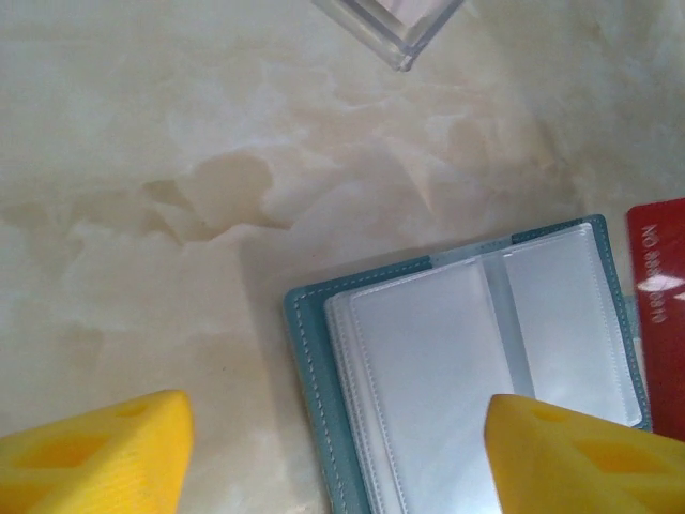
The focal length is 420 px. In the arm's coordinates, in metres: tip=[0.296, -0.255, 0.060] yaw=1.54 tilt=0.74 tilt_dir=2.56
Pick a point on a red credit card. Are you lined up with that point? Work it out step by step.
Red credit card: at (655, 224)
Going straight down, the gripper lands at: (276, 386)
Error right in the image ≈ 0.079 m
Error up in the image ≈ 0.046 m
Image right, in the arm's axes = (cos(yaw), sin(yaw)) = (cos(1.54), sin(1.54)) = (0.031, 1.000)
Image up, in the arm's axes = (-sin(yaw), cos(yaw)) = (-1.000, 0.031)
Move = error right · image right + error up · image up = 0.079 · (0.031, 1.000) + 0.046 · (-1.000, 0.031) = (-0.044, 0.080) m
New position = tip + move = (0.296, -0.255) + (-0.044, 0.080) = (0.252, -0.175) m
Distance to move = √((-0.044)² + 0.080²) = 0.091 m
Lined up (within 0.02 m)? 0.091 ≥ 0.02, so no
